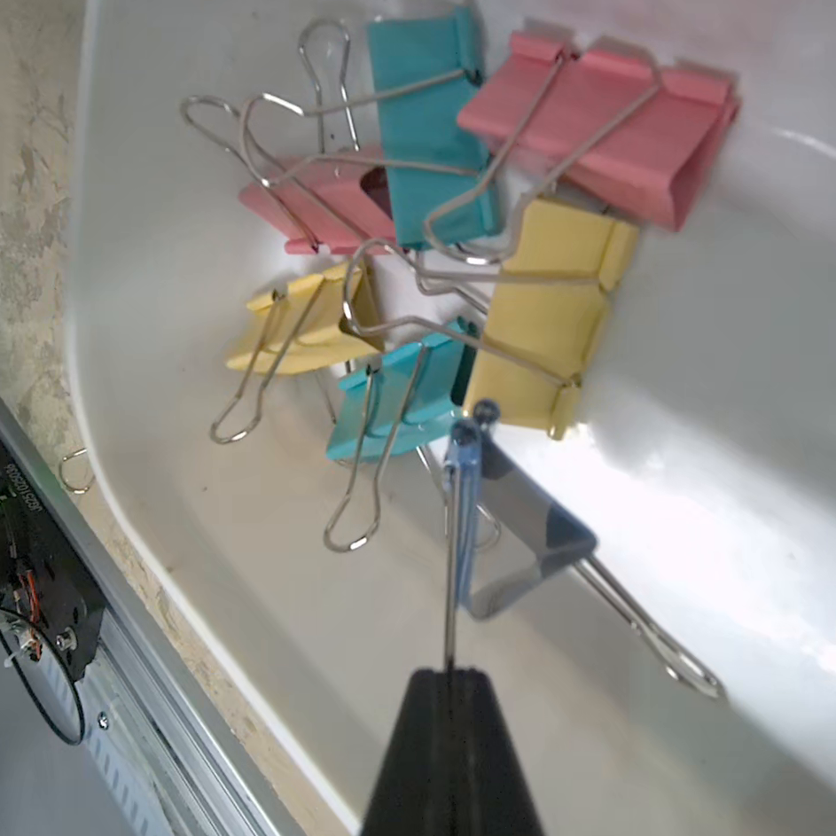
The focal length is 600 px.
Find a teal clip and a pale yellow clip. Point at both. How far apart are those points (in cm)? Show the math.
Teal clip: pixel (433, 406), depth ≈ 16.2 cm
Pale yellow clip: pixel (320, 347), depth ≈ 17.7 cm
Difference across the image ≈ 3.7 cm
Depth difference = 17.7 - 16.2 = 1.5 cm
Straight-line distance = √(difference across the image² + depth difference²) = √(3.7² + 1.5²) = 4.0 cm
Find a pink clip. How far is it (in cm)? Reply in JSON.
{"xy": [645, 166], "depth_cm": 11.5}
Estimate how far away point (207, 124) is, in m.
0.169
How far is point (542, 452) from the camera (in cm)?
16.2
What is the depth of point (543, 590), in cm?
16.6
